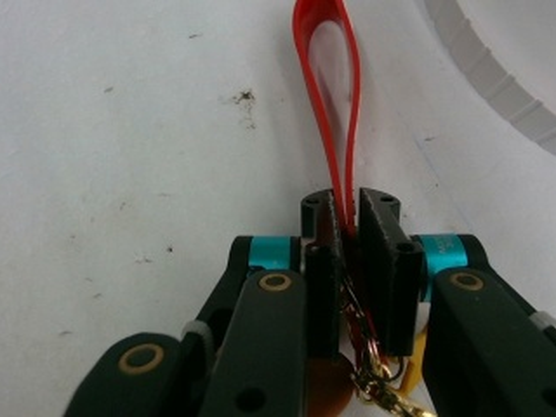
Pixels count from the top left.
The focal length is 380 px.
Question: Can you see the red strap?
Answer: yes

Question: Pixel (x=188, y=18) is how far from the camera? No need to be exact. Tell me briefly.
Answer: Roughly 12 centimetres from the viewpoint.

